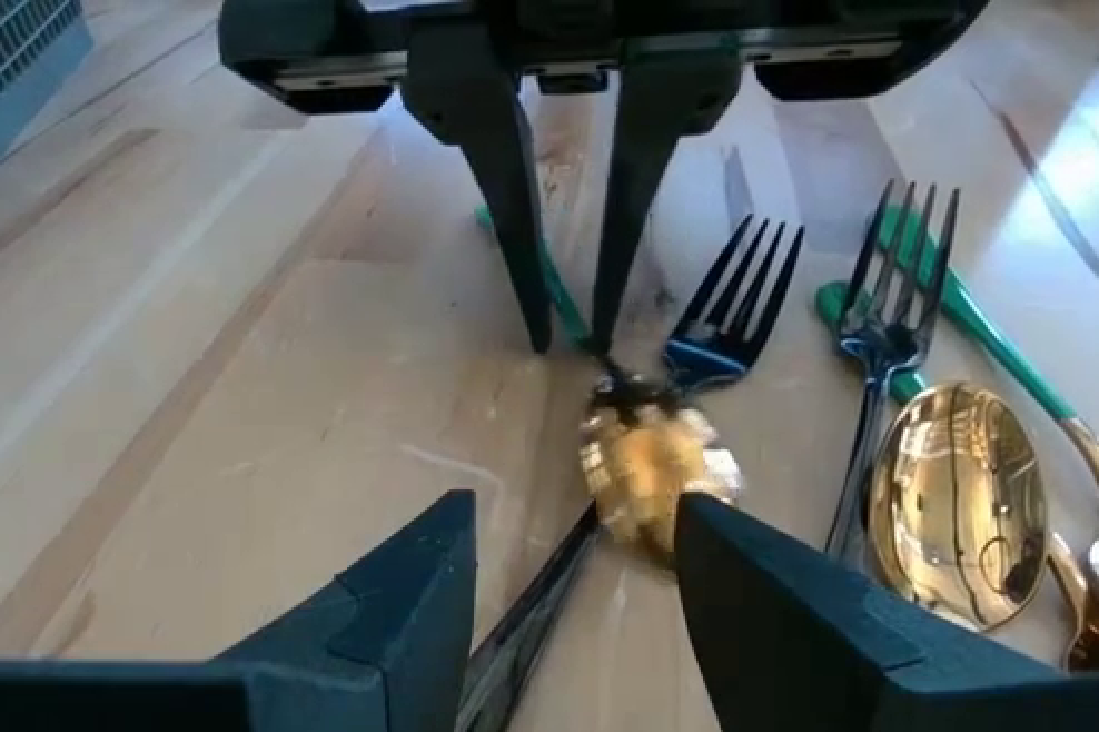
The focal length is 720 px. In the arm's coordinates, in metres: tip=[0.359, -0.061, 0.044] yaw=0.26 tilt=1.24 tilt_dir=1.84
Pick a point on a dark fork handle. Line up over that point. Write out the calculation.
Dark fork handle: pixel (523, 635)
Going straight down, the gripper lands at: (551, 690)
Gap right in the image ≈ -0.005 m
Gap up in the image ≈ 0.012 m
Image right, in the arm's axes = (cos(yaw), sin(yaw)) = (cos(0.26), sin(0.26)) = (0.966, 0.257)
Image up, in the arm's axes = (-sin(yaw), cos(yaw)) = (-0.257, 0.966)
Move = gap right × image right + gap up × image up = -0.005 × (0.966, 0.257) + 0.012 × (-0.257, 0.966) = (-0.008, 0.010) m
Target = tip + move = (0.359, -0.061) + (-0.008, 0.010) = (0.351, -0.051) m
Length of the move = √((-0.008)² + 0.010²) = 0.013 m
Lined up to begin with (within 0.02 m)? 0.013 < 0.02, so yes
